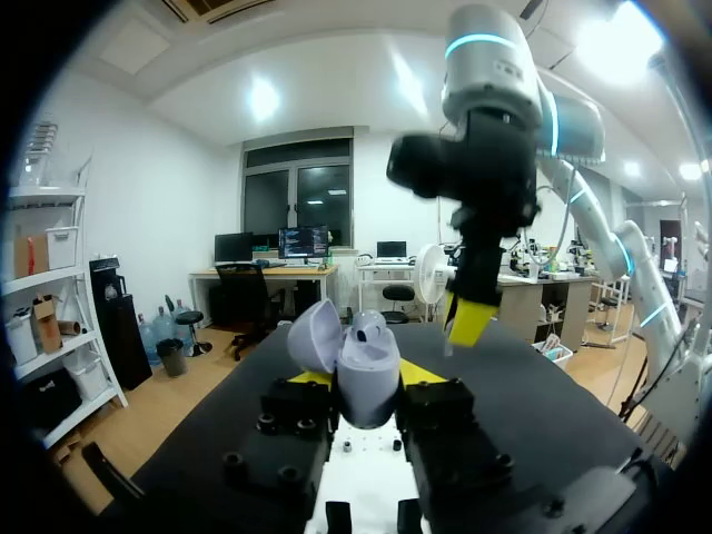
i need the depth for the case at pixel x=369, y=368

8.2 centimetres

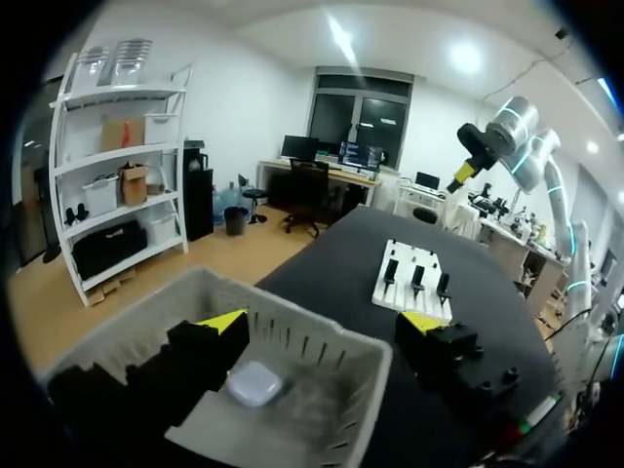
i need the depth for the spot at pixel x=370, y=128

285.2 centimetres

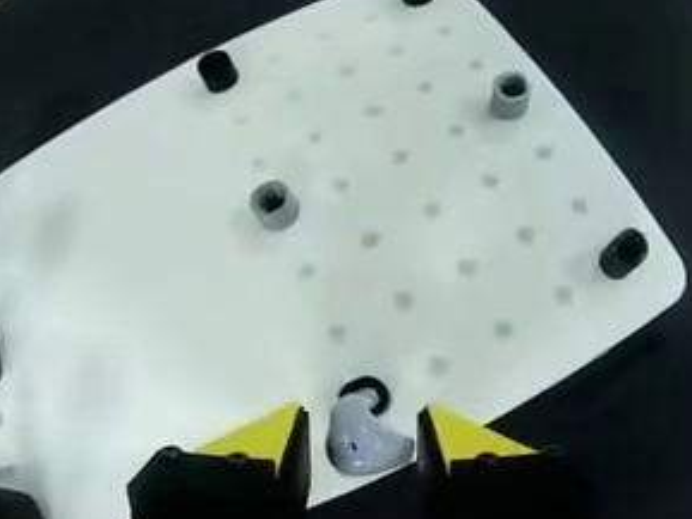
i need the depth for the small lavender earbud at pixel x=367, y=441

9.6 centimetres

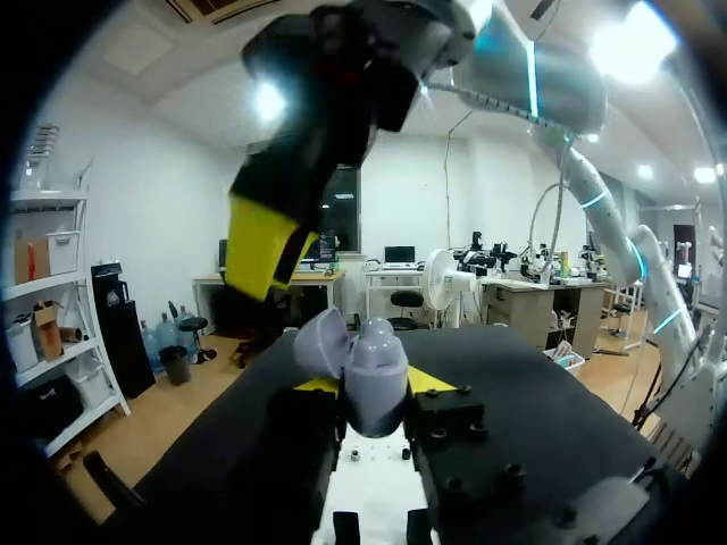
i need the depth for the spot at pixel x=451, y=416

6.6 centimetres

